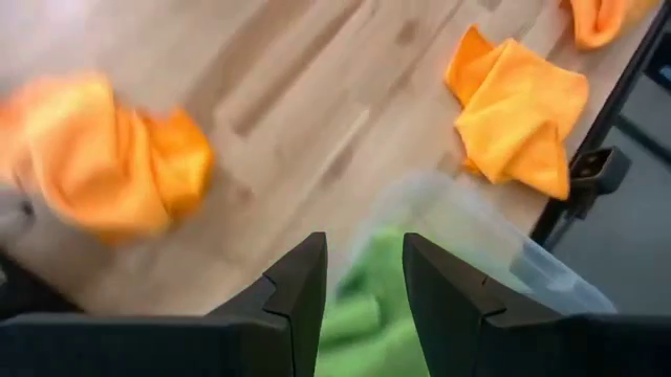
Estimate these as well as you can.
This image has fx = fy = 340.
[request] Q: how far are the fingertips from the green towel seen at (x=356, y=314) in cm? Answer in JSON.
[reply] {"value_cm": 23.7}
